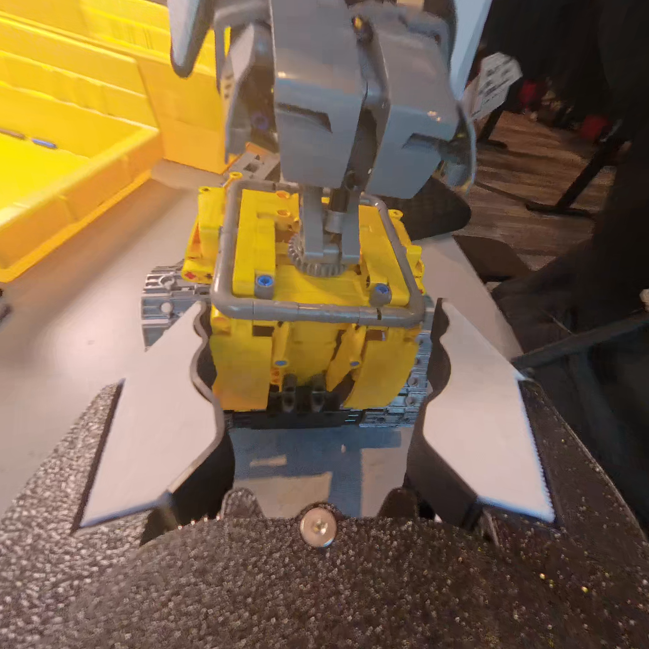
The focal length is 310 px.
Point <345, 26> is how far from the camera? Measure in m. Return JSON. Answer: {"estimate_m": 0.087}
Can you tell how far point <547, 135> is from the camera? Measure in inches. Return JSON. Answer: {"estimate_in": 144.5}
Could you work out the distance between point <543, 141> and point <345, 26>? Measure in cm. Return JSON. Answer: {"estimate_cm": 465.1}
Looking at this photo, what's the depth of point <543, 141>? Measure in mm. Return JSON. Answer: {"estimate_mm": 3494}
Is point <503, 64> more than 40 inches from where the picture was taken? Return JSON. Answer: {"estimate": true}
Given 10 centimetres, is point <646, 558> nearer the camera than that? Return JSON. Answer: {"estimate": true}
